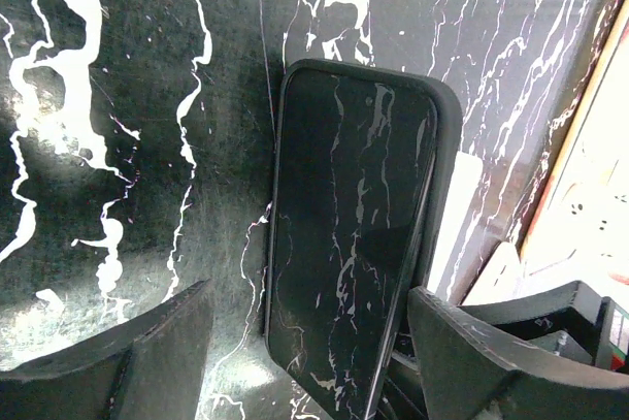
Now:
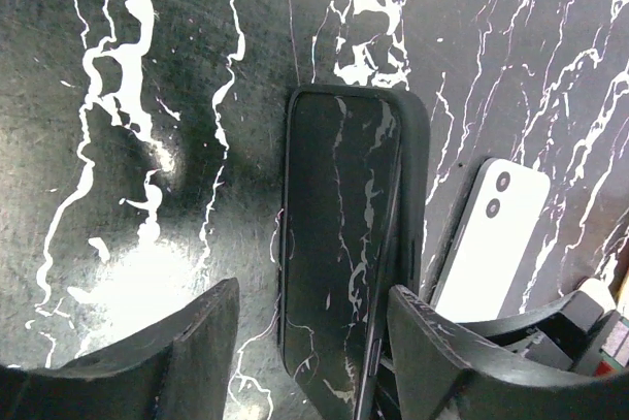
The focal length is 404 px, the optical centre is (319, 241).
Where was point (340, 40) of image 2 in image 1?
[311, 36]
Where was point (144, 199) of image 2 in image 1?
[102, 236]
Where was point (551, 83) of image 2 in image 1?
[487, 71]
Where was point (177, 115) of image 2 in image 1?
[137, 133]
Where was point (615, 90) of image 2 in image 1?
[532, 75]
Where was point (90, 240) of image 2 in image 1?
[38, 294]
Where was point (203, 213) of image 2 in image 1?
[171, 240]
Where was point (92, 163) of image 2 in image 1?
[33, 203]
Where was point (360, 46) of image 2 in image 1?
[329, 43]
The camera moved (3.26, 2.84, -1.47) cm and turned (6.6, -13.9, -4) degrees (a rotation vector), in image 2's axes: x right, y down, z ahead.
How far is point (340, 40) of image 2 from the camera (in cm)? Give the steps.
Same point in image 1: (311, 36)
Lens distortion: small
With the camera's turn undone = (311, 36) rotated by (-6.6, 13.9, 4) degrees = (421, 90)
Parallax in x = 421 - 340 = 81 px
Pixels from centre = 421 - 319 = 102 px
Depth = (focal length × move right - pixels from centre × move ahead) / parallax = (404 × 3.26 - 102 × (-1.47)) / 81 = (1317.04 - (-149.94)) / 81 = 1466.98 / 81 = 18.1 cm
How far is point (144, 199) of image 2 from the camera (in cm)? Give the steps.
Same point in image 1: (102, 236)
Lens distortion: small
With the camera's turn undone = (102, 236) rotated by (-6.6, 13.9, 4) degrees = (214, 271)
Parallax in y = 271 - 199 = 72 px
Pixels from centre = 271 - 241 = 30 px
Depth = (focal length × move down - pixels from centre × move ahead) / parallax = (404 × 2.84 - 30 × (-1.47)) / 72 = (1147.36 - (-44.1)) / 72 = 1191.46 / 72 = 16.5 cm
